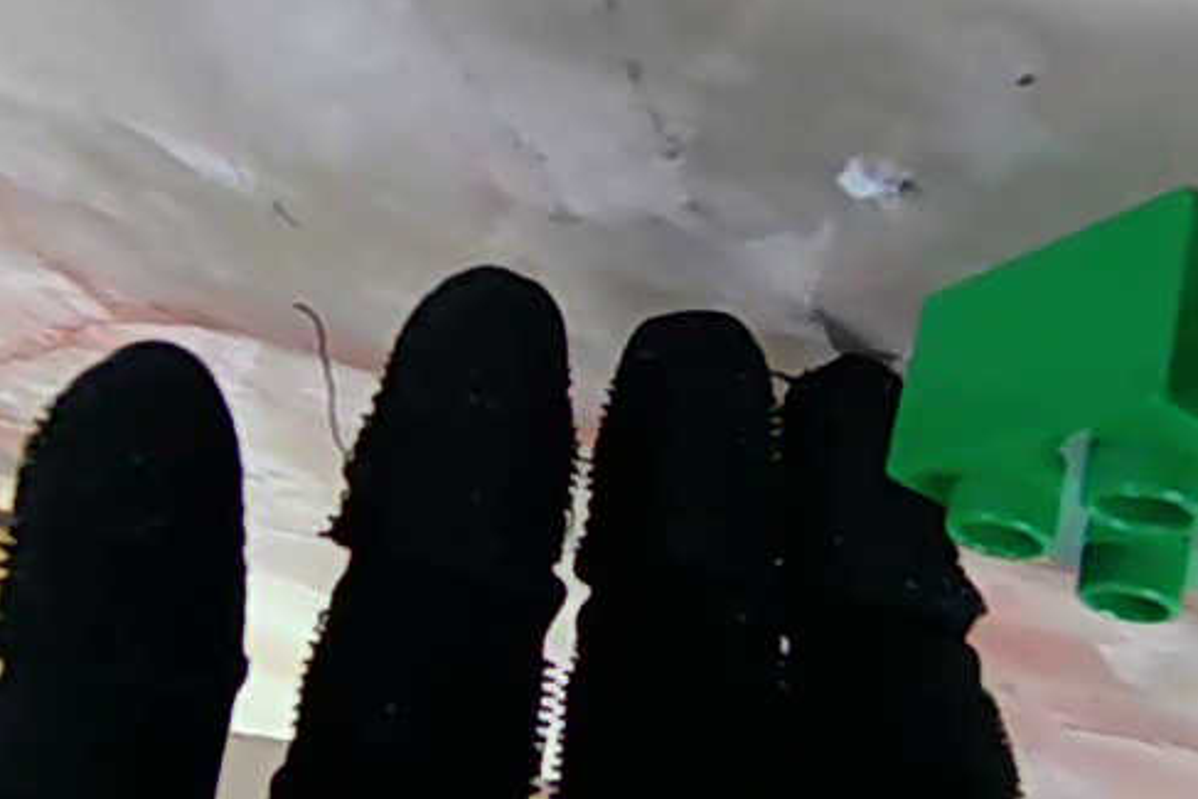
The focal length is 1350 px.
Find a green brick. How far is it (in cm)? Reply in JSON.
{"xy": [1110, 429], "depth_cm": 9.3}
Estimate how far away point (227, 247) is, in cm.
17.4
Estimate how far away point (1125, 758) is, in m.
0.270
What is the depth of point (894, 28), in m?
0.101
